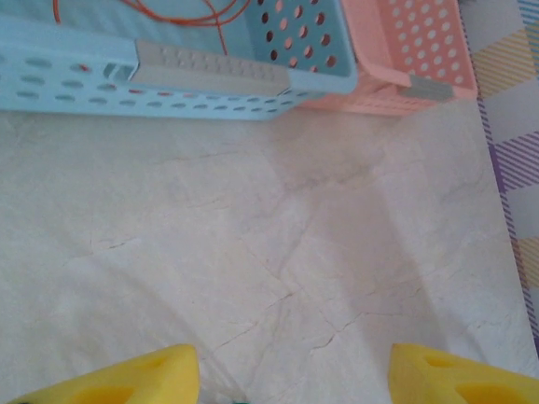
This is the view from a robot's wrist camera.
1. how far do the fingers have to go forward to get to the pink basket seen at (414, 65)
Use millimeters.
381
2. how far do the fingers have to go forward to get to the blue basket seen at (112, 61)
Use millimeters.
74
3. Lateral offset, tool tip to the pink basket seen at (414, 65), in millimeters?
right by 141
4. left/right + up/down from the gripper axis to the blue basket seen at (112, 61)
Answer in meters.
left by 0.064 / up by 0.068
